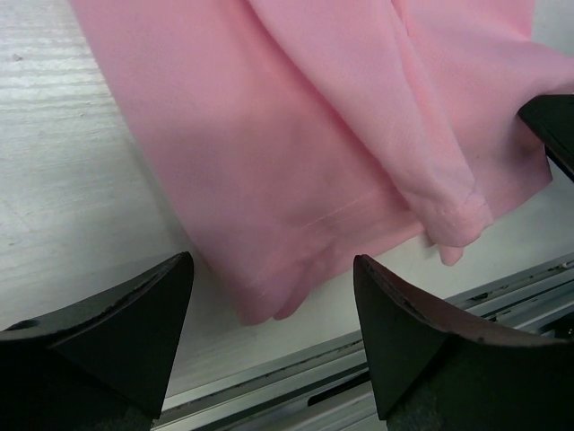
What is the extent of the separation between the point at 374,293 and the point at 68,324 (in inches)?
3.29

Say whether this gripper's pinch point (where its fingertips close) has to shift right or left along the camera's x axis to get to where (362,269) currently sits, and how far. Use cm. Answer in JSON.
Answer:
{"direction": "right", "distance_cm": 3.3}

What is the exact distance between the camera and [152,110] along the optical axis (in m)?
0.13

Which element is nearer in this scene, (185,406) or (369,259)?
(369,259)

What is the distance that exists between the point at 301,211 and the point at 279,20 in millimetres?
80

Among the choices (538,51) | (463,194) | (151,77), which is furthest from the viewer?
(538,51)

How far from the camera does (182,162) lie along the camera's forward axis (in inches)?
5.59

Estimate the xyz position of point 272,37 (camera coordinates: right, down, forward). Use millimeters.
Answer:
(-5, -74, 143)

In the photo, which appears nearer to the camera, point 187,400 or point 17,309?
point 17,309

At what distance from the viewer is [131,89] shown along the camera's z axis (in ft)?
0.42

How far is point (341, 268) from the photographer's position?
18.1 cm

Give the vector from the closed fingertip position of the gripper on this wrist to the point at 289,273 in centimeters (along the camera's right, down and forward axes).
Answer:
(0.7, 0.9, 1.9)

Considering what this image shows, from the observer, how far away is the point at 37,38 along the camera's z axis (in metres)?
0.12

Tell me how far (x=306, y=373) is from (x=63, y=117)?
16.5 cm

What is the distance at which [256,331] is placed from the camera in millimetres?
173

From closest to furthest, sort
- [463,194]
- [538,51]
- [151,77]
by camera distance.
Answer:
[151,77]
[463,194]
[538,51]

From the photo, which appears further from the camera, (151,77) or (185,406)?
(185,406)

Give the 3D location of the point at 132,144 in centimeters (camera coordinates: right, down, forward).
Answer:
(-5.8, -2.9, 13.4)

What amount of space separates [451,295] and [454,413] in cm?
17.5

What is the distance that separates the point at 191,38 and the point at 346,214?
0.338ft

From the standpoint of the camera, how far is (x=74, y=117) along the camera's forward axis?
0.409 ft

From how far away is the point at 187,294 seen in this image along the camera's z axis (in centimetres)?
14.1

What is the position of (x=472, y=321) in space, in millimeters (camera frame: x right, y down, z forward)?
(42, 23, 78)

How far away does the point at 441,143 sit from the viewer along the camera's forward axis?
0.16 meters

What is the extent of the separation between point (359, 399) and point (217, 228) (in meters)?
0.14

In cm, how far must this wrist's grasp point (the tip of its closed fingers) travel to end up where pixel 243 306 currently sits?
2.9

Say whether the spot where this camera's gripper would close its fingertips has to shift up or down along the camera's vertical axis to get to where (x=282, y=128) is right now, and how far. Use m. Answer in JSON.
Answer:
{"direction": "up", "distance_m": 0.057}
